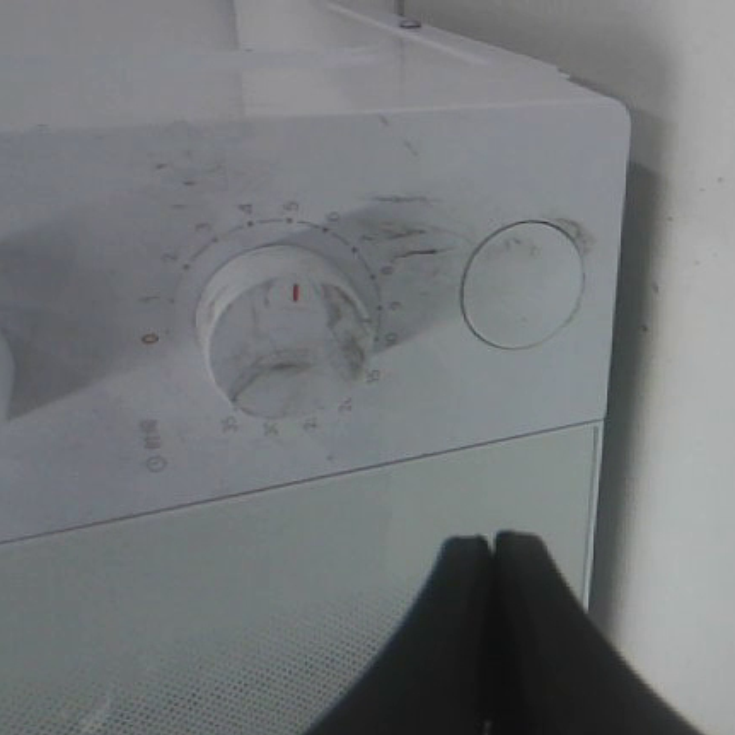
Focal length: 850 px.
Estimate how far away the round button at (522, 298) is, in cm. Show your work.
Actual size ~ 3.4 cm
Edge pixels: (522, 224), (522, 347)
Apparent size = 347 - 224 = 123 px
Distance = focal length * actual size / apparent size = 850 * 3.4 / 123 = 23.5 cm
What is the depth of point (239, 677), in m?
0.244
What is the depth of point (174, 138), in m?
0.177
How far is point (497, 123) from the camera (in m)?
0.203
